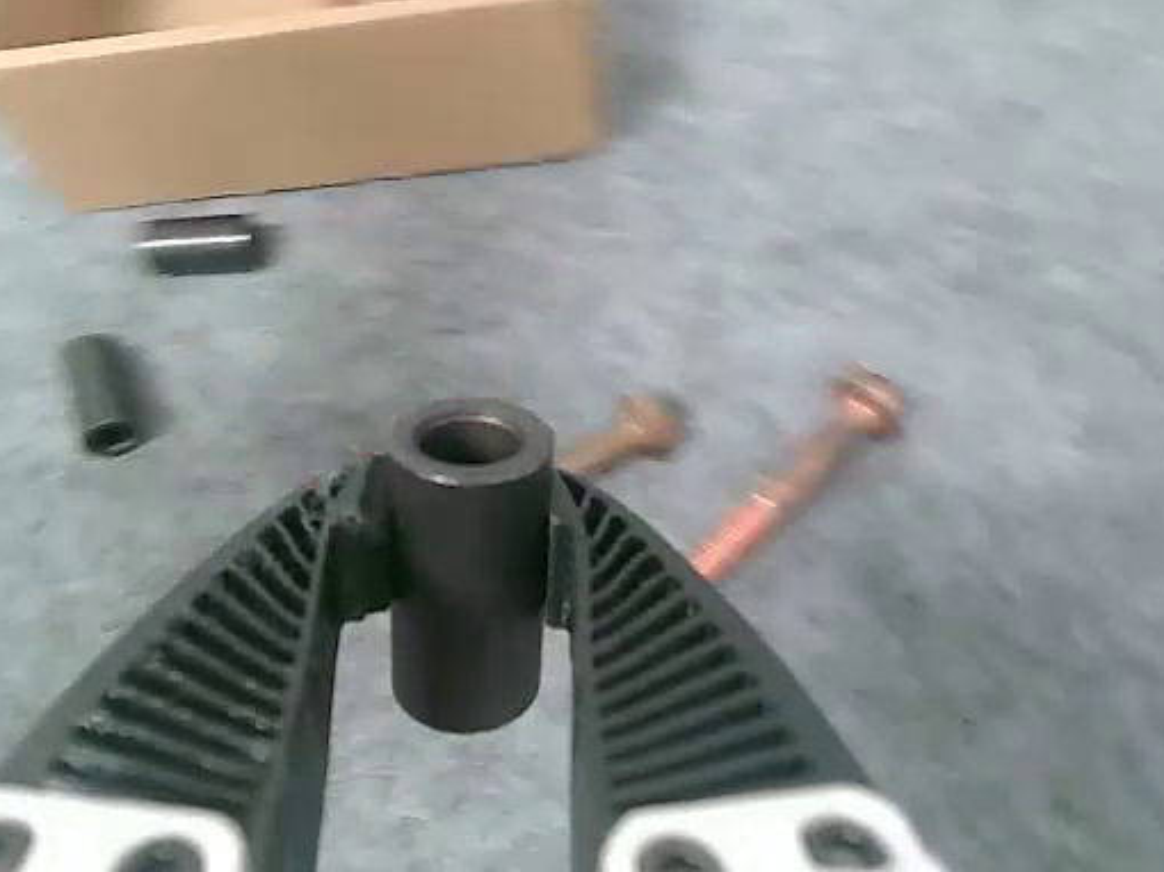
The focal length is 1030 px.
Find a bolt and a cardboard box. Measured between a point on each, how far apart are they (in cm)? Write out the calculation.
Bolt: at (870, 405), depth ≈ 26.6 cm
Cardboard box: at (149, 85), depth ≈ 30.7 cm
Offset across the image ≈ 22.1 cm
Depth offset = 30.7 − 26.6 = 4.1 cm
Distance = √(offset across the image² + depth offset²) = √(22.1² + 4.1²) = 22.5 cm
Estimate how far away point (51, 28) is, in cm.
36.3
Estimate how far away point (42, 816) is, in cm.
7.1
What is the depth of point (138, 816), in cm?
7.3
